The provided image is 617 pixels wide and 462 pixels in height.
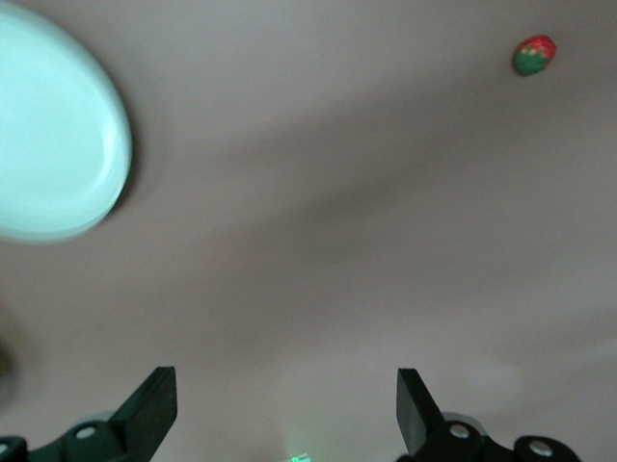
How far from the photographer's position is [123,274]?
1.364ft

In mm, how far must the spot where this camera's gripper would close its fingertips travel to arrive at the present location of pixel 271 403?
388

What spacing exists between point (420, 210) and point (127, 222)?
31.2cm

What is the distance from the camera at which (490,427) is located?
21.76 inches

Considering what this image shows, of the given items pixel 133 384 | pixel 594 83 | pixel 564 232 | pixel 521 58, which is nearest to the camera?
pixel 521 58

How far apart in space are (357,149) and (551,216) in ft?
0.780

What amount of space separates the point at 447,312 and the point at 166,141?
377 millimetres

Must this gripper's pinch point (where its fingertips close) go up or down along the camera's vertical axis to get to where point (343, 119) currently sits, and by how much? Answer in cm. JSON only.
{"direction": "up", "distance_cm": 17.4}

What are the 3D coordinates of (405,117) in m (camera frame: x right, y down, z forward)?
(0.092, -0.115, 0.364)

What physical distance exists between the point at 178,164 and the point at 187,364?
25.8 centimetres

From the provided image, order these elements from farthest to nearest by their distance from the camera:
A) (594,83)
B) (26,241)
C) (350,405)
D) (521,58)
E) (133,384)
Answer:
(350,405) → (133,384) → (26,241) → (594,83) → (521,58)

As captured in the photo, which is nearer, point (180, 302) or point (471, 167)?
point (471, 167)

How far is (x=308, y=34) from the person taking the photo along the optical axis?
0.330 meters

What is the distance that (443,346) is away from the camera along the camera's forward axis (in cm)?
48.6

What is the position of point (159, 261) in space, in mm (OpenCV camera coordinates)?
(-168, 29, 412)

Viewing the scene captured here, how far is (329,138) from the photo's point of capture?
368mm

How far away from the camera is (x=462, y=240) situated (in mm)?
424

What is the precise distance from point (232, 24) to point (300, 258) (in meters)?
0.238

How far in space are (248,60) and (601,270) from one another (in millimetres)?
471

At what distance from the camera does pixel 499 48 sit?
0.343m

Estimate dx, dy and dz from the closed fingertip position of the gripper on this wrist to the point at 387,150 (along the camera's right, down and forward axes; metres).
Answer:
(0.086, -0.148, 0.212)

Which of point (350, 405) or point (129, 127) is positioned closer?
point (129, 127)

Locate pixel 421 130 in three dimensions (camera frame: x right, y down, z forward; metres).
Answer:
(0.110, -0.104, 0.370)

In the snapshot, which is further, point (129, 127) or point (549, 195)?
point (549, 195)

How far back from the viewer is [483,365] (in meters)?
0.503

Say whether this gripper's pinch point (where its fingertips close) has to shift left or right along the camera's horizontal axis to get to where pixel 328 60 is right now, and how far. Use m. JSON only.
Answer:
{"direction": "right", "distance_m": 0.026}

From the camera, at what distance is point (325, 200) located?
39.5 cm
